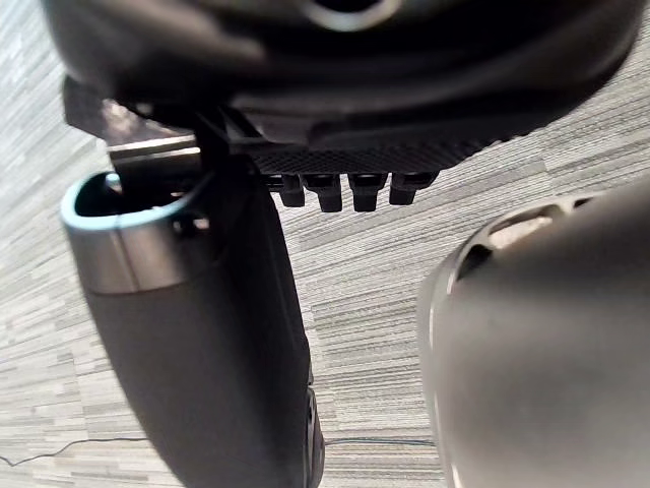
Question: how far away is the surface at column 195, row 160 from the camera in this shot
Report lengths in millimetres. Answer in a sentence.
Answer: The surface at column 195, row 160 lies at roughly 46 millimetres from the camera.

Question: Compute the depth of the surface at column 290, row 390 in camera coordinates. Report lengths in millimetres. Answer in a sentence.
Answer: Relative to the camera, the surface at column 290, row 390 sits at a depth of 68 millimetres.

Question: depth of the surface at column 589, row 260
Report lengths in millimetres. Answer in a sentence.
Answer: From the viewpoint of this photo, the surface at column 589, row 260 is 100 millimetres away.

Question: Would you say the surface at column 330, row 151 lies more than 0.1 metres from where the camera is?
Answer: Nope.

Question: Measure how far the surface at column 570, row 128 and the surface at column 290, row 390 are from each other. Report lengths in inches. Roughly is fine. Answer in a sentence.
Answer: The surface at column 570, row 128 and the surface at column 290, row 390 sit about 24 inches from each other.

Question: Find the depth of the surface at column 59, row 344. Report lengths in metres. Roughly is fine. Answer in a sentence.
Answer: The surface at column 59, row 344 sits 1.05 metres from the camera.

